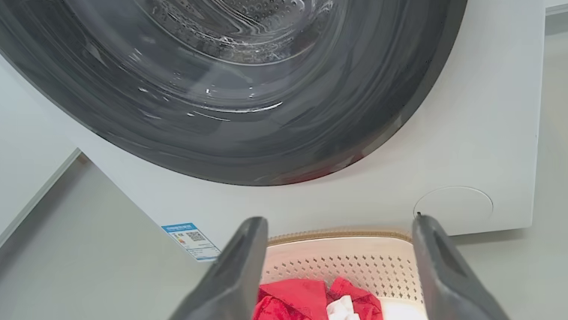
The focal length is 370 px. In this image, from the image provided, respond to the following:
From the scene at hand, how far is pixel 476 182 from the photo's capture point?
1.486 ft

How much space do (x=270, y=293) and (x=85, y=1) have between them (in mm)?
388

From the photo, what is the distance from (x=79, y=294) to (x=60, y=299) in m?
0.060

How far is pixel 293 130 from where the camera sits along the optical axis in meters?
0.446

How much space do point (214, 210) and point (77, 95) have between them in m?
0.227

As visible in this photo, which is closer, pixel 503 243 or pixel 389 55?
pixel 389 55

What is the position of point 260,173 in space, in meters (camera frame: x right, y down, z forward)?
(-0.028, 0.018, 0.483)

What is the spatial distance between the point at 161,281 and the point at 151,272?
52mm

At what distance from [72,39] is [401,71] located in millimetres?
358

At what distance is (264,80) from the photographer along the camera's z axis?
1.507 ft

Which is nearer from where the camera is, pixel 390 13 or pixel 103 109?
pixel 390 13

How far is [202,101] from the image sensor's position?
487 millimetres

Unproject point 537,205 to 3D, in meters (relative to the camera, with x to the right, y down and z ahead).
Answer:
(0.402, 0.067, 0.527)

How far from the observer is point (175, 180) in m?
0.579

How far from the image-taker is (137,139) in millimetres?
511

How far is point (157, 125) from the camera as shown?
499mm

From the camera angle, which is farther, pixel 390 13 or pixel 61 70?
pixel 61 70

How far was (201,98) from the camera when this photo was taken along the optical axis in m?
0.487

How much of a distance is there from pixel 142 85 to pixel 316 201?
259 mm

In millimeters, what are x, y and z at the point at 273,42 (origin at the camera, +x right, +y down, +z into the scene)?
(-9, -131, 453)

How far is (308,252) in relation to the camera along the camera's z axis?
51.1 cm
